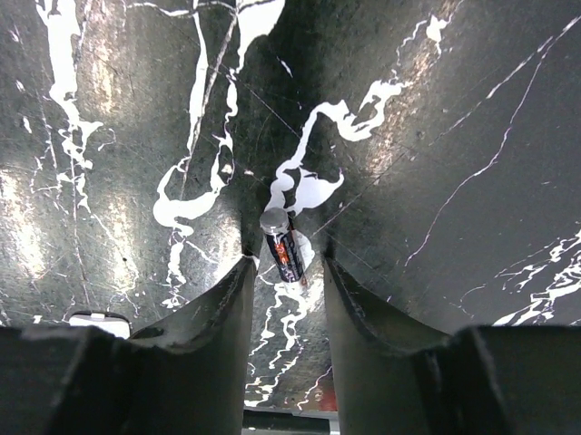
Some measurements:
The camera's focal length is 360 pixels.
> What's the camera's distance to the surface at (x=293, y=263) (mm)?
Roughly 143 mm
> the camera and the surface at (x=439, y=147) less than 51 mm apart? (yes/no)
No
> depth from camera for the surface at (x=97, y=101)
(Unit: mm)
Roughly 101 mm
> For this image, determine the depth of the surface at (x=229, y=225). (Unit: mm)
Roughly 135 mm
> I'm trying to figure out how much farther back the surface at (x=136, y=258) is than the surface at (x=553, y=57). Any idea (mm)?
Roughly 50 mm
